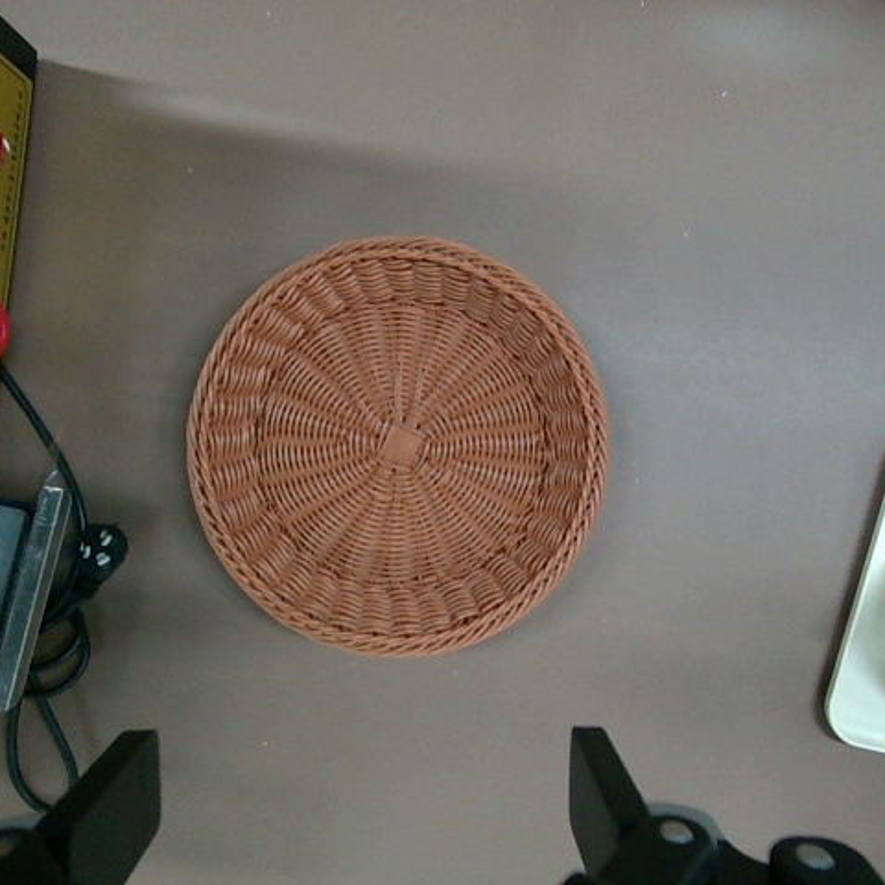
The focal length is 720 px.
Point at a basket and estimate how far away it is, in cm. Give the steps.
Location: (399, 413)
Edges: (188, 447), (607, 447)
Size in pixels = 607 - 188 = 419 px
Actual size: about 29.2 cm
Distance = focal length * actual size / size in pixels = 720 * 29.2 / 419 = 50.2 cm
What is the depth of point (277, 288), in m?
0.492
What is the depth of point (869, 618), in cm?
58.2
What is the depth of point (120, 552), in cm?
52.5
